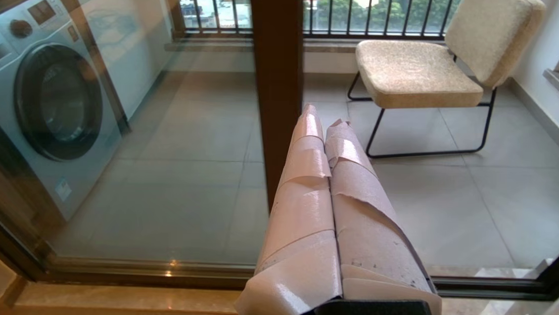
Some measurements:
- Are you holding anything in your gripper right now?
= No, nothing can be seen held in my tape-wrapped fingers.
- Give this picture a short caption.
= Gripper facing a tiled balcony
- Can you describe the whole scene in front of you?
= I'm facing a tiled balcony through a sliding glass door with a dark frame. A front-loading washing machine stands on the left behind the glass, and a pale upholstered chair with thin black legs is on the right. A dark railing runs along the far side, and my tape-wrapped gripper fingers reach in from the bottom.
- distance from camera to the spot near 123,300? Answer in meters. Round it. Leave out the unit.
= 1.18
